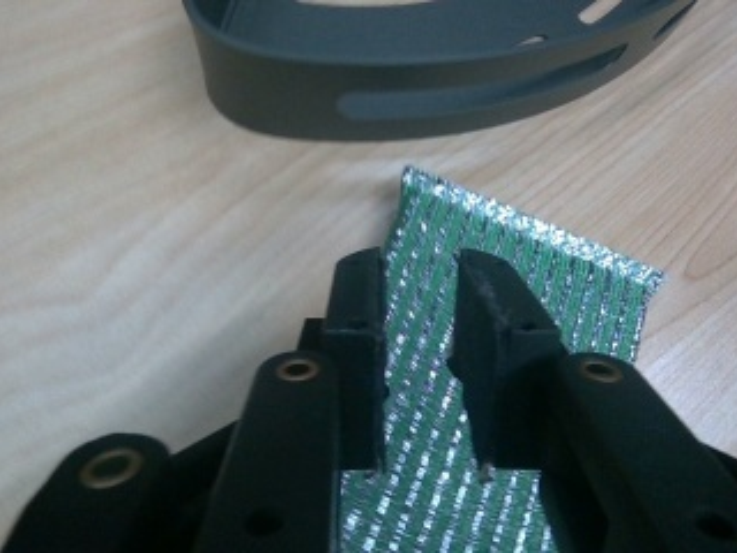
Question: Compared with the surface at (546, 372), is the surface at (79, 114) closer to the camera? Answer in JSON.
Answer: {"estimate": false}

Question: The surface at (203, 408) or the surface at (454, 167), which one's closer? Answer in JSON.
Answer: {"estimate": "surface at (203, 408)"}

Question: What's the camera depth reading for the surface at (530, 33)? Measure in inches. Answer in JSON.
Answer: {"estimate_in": 8.4}

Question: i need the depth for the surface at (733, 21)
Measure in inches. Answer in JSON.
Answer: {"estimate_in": 9.1}

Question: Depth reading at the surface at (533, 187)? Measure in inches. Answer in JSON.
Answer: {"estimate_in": 7.4}

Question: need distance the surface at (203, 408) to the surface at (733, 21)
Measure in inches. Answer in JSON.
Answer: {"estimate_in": 11.1}

